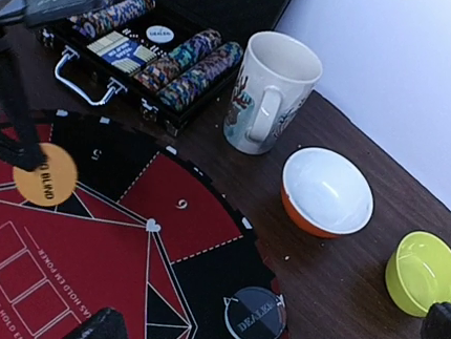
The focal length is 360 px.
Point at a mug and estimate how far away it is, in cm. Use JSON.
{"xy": [263, 117], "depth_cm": 35.5}
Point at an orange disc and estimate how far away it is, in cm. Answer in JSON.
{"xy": [47, 186], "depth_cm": 21.6}
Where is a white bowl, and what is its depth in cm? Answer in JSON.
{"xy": [326, 195], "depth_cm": 44.4}
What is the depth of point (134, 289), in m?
0.30
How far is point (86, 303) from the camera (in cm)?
27.2
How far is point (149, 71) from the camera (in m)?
0.44
